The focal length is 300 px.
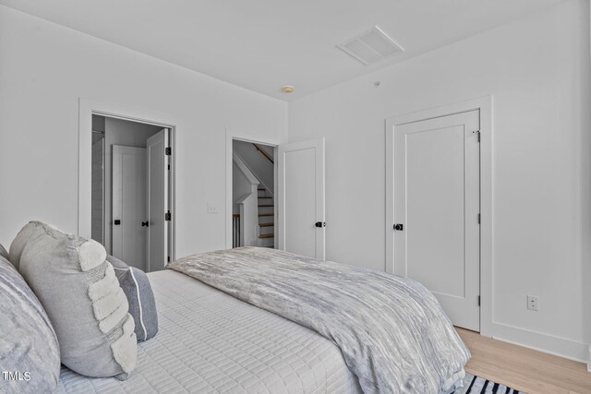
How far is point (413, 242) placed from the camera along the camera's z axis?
3205mm

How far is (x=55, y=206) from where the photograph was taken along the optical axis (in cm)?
258

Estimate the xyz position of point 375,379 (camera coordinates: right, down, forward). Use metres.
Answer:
(0.31, 0.70, 1.16)

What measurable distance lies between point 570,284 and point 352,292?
1.99 m

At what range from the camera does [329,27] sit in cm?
263

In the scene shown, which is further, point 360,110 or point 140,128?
point 140,128

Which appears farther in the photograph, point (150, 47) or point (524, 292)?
point (150, 47)

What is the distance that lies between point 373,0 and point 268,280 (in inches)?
85.8

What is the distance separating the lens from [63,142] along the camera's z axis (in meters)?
2.64

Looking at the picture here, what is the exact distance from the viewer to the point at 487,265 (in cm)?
270

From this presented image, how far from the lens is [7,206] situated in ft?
7.73

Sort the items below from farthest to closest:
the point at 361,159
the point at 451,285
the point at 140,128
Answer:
the point at 140,128 > the point at 361,159 > the point at 451,285

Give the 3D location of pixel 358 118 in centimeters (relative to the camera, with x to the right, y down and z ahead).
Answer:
(78, -97, 372)

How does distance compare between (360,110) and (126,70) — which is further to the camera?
(360,110)

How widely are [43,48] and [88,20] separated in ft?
1.45

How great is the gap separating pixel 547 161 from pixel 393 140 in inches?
53.7

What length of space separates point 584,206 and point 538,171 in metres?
0.39

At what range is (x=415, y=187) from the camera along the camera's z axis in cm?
320

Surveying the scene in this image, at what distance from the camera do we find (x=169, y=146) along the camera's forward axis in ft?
11.4

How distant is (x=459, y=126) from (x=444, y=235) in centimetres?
106

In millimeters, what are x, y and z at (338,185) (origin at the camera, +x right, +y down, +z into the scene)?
(557, -144, 3914)

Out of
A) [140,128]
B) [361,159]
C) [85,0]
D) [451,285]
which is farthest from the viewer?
[140,128]

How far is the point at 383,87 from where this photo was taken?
11.4ft
